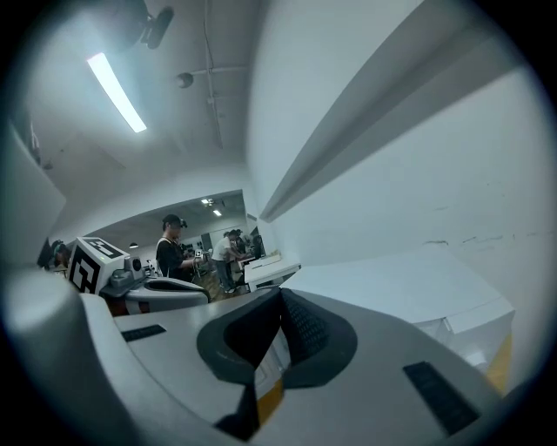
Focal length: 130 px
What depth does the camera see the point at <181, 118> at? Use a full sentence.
The camera is separated from the point at <181, 118> by 55.1 inches.
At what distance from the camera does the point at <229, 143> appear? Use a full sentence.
In this image, the depth of the point at <229, 143> is roughly 86.7 inches.
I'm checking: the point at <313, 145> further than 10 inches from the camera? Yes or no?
yes
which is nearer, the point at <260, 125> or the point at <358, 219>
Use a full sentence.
Depth-wise, of the point at <260, 125> and the point at <358, 219>, the nearer is the point at <358, 219>.
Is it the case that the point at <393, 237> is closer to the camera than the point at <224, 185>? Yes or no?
yes
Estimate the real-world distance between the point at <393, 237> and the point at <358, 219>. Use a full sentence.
Measured point to point, the point at <393, 237> and the point at <358, 219> are 7.1 inches apart.
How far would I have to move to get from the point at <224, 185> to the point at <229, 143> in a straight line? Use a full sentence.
The direct distance between the point at <224, 185> and the point at <229, 143> works out to 32.7 inches.
